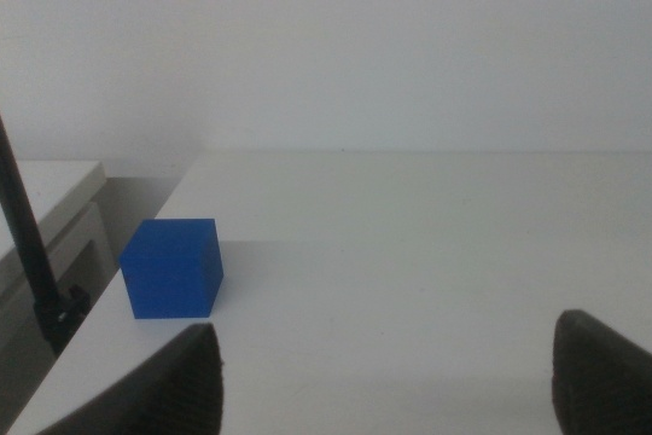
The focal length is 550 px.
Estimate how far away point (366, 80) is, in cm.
59.9
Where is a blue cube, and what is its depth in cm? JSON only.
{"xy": [172, 254], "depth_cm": 36.1}
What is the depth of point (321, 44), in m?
0.581
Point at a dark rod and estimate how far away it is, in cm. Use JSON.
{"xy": [5, 174], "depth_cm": 41.8}
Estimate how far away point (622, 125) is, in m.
0.614
